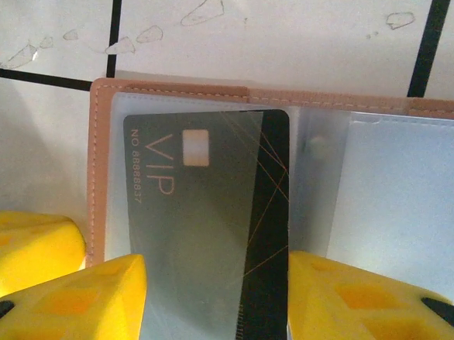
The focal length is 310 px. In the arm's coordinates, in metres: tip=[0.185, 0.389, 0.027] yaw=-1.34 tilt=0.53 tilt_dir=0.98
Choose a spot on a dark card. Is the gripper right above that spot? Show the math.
Dark card: at (191, 193)
Going straight down, the gripper lands at: (218, 263)
Error right in the picture ≈ -0.008 m
Error up in the picture ≈ 0.022 m
Picture right, in the arm's axes = (cos(yaw), sin(yaw)) = (cos(-1.34), sin(-1.34)) = (0.229, -0.973)
Picture up, in the arm's axes = (-sin(yaw), cos(yaw)) = (0.973, 0.229)
Move = error right * picture right + error up * picture up = -0.008 * (0.229, -0.973) + 0.022 * (0.973, 0.229) = (0.020, 0.013) m
Goal = tip + move = (0.185, 0.389) + (0.020, 0.013) = (0.205, 0.402) m
Length of the move = sqrt(0.020^2 + 0.013^2) = 0.024 m
Lined up (within 0.02 m)? 0.024 >= 0.02, so no
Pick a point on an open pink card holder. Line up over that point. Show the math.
Open pink card holder: at (101, 163)
Going straight down, the gripper lands at: (218, 263)
Error right in the picture ≈ -0.047 m
Error up in the picture ≈ 0.032 m
Picture right, in the arm's axes = (cos(yaw), sin(yaw)) = (cos(-1.34), sin(-1.34)) = (0.229, -0.973)
Picture up, in the arm's axes = (-sin(yaw), cos(yaw)) = (0.973, 0.229)
Move = error right * picture right + error up * picture up = -0.047 * (0.229, -0.973) + 0.032 * (0.973, 0.229) = (0.020, 0.053) m
Goal = tip + move = (0.185, 0.389) + (0.020, 0.053) = (0.205, 0.442) m
Length of the move = sqrt(0.020^2 + 0.053^2) = 0.057 m
Lined up before the move (within 0.02 m)? 0.057 >= 0.02, so no
